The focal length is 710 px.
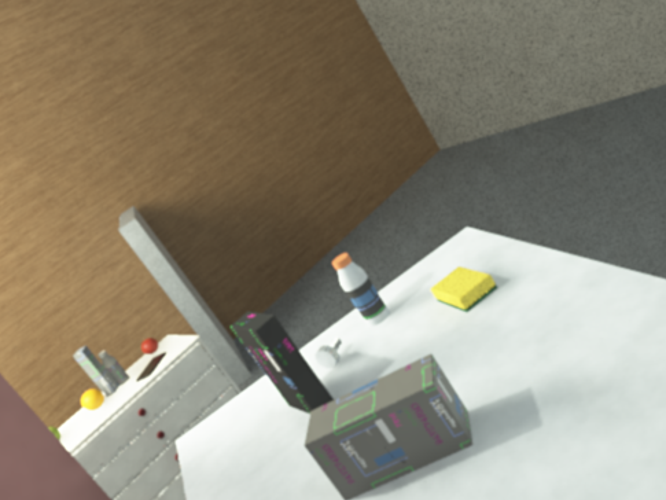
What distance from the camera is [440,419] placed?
0.77 metres

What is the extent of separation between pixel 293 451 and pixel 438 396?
0.31 m

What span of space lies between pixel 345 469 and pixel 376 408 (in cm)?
8.8

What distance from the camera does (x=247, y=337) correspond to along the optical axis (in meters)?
1.04

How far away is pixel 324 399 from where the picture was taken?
104.5 centimetres

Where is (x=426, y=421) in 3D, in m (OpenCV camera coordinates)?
(0.103, 0.188, 0.775)

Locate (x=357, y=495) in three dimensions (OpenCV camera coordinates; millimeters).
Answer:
(29, 284, 822)

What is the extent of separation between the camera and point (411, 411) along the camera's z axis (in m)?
0.77

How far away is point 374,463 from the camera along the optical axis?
80.3 centimetres

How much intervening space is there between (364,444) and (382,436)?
2.3 cm

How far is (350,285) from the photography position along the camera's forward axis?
1173mm

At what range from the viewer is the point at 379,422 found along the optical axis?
0.78 m

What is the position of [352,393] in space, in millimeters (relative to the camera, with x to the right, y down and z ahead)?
(24, 171, 841)

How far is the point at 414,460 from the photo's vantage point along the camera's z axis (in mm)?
797

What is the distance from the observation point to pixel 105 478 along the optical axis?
2376mm
